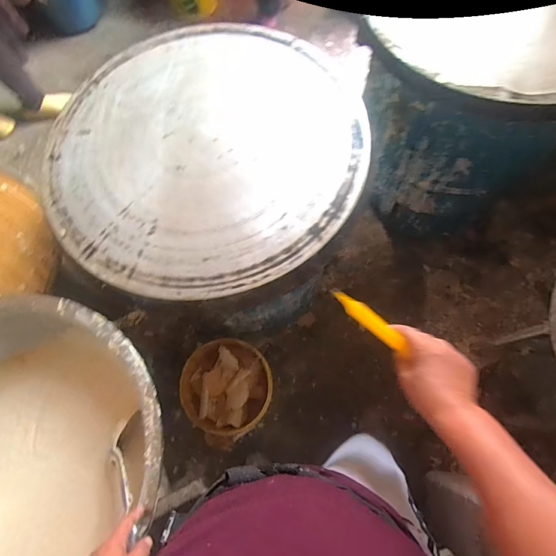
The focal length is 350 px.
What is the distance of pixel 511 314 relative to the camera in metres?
1.25

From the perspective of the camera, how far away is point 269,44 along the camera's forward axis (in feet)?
2.45

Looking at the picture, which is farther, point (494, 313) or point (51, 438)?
point (494, 313)

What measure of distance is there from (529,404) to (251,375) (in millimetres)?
923

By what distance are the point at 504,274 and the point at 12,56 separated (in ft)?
7.23

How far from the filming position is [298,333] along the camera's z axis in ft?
4.05

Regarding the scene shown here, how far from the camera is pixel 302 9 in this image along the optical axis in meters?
1.90

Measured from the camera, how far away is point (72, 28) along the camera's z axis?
1669 mm

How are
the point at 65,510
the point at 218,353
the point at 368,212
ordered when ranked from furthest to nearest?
the point at 368,212 → the point at 218,353 → the point at 65,510

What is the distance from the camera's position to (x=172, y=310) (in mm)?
1287

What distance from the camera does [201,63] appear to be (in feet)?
2.44

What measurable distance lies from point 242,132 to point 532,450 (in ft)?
4.28

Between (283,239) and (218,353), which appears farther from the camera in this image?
(218,353)

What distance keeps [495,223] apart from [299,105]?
3.543 ft

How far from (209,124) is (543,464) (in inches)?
53.64

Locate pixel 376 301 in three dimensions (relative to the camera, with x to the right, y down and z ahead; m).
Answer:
(0.378, 0.091, 1.339)

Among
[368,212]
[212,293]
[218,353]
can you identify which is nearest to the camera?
[212,293]

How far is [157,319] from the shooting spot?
1.27 meters

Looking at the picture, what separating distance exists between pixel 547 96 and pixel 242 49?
1.977ft

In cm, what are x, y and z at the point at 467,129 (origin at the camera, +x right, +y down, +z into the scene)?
(42.7, -33.7, 78.9)

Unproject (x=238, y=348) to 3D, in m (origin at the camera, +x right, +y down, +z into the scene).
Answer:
(-0.121, 0.217, 1.075)

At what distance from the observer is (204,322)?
131.0cm

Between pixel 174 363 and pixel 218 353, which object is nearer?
pixel 218 353
